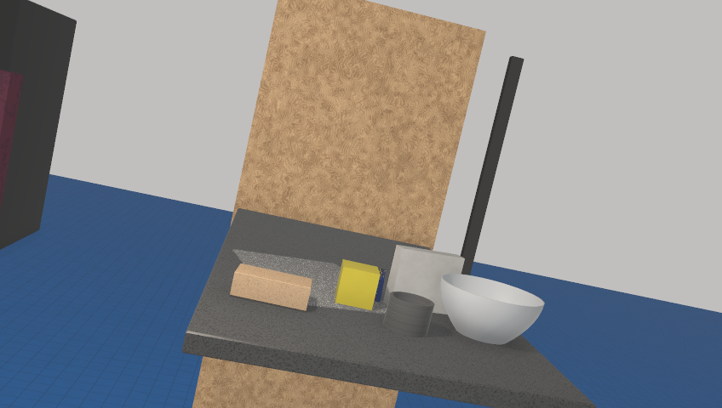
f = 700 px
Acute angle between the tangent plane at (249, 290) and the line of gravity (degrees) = 0
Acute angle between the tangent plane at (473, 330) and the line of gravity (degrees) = 39
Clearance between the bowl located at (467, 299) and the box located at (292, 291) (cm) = 21
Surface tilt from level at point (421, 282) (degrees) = 90
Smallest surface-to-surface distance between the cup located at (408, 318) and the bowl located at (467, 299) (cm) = 3
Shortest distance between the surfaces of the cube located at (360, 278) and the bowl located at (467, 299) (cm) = 10
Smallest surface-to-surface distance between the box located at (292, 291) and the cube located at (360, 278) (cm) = 5
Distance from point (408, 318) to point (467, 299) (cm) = 10
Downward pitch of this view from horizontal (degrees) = 6
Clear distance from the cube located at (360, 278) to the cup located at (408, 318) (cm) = 4
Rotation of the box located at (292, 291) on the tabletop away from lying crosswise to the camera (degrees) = 2
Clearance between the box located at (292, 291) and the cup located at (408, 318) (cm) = 12
